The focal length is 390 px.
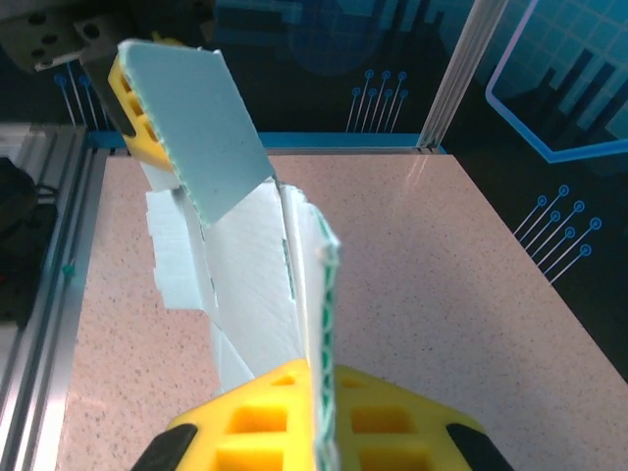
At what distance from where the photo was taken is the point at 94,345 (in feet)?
1.448

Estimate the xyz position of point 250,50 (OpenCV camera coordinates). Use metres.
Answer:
(-0.115, -0.336, 0.679)

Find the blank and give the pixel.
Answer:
(250, 285)

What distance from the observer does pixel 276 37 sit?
67.4 centimetres

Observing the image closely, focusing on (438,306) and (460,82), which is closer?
(438,306)

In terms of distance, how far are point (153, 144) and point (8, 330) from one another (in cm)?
41.0

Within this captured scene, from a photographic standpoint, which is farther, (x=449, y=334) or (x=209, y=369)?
(x=449, y=334)

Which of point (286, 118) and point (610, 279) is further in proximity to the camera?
point (286, 118)

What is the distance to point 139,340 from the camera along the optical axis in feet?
1.493

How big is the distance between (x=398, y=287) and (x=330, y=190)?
0.225 meters

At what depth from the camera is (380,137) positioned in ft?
2.912

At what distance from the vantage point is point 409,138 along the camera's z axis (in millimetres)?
912

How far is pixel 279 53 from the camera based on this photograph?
696 millimetres

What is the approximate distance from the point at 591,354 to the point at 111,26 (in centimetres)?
67.8

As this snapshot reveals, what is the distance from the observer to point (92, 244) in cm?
53.5

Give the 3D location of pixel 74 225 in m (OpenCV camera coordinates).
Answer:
(-0.360, -0.021, 0.569)

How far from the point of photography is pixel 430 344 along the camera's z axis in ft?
1.708

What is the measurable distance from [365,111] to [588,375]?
62.2 centimetres
